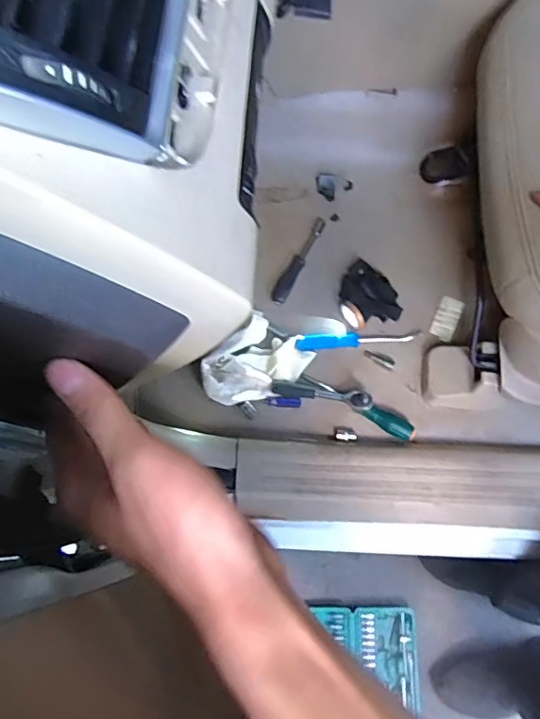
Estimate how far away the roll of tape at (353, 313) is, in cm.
83.5
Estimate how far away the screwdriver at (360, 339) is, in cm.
83.7
